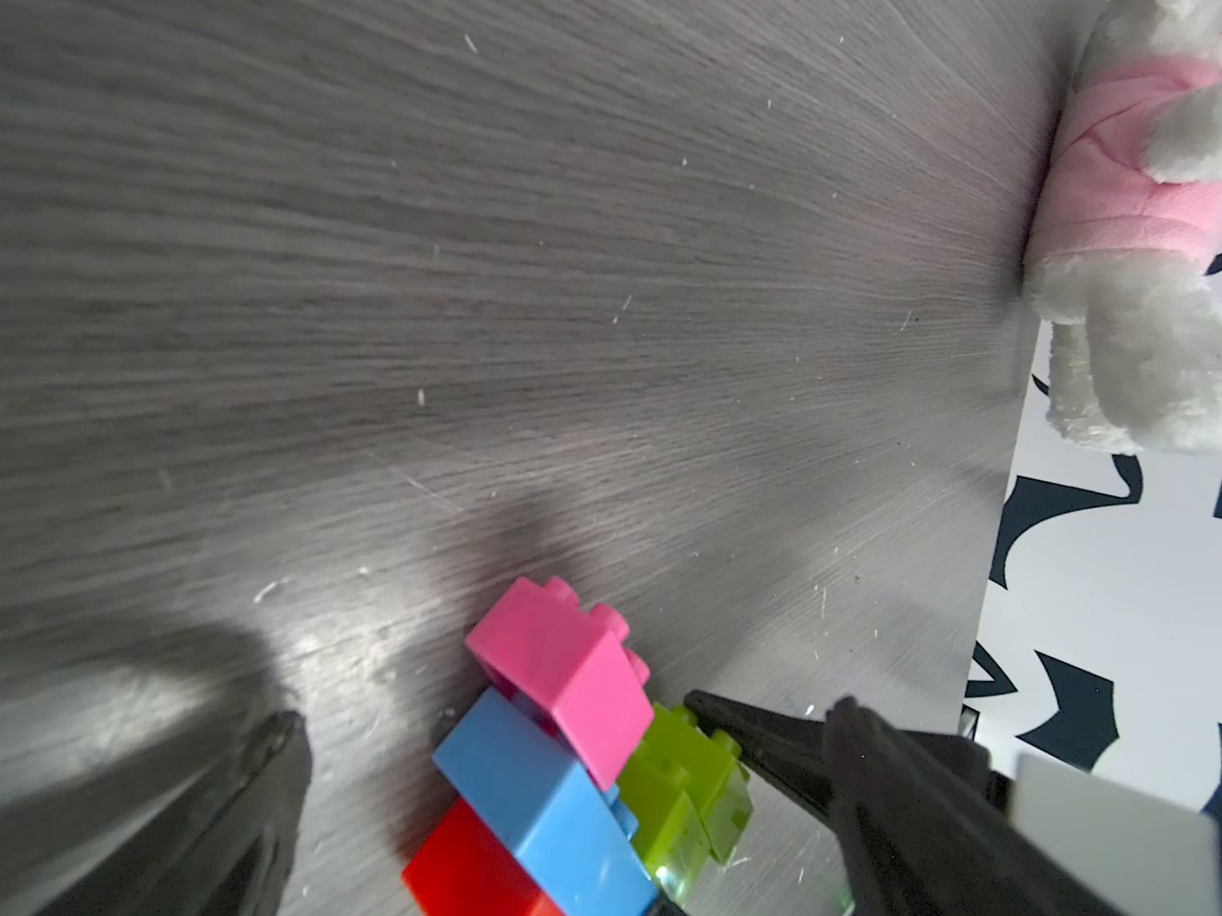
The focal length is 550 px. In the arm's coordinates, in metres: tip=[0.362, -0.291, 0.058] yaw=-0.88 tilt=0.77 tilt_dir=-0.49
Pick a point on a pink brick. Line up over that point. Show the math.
Pink brick: at (550, 650)
Going straight down, the gripper lands at: (447, 651)
Gap right in the picture ≈ 0.014 m
Gap up in the picture ≈ 0.004 m
Picture right, in the arm's axes = (cos(yaw), sin(yaw)) = (cos(-0.88), sin(-0.88)) = (0.637, -0.771)
Picture up, in the arm's axes = (-sin(yaw), cos(yaw)) = (0.771, 0.637)
Move = gap right · picture right + gap up · picture up = 0.014 · (0.637, -0.771) + 0.004 · (0.771, 0.637) = (0.012, -0.008) m
Goal = tip + move = (0.362, -0.291) + (0.012, -0.008) = (0.374, -0.299) m
Distance to move = √(0.012² + (-0.008)²) = 0.014 m
Lined up before the move (within 0.02 m)? 0.014 < 0.02, so yes
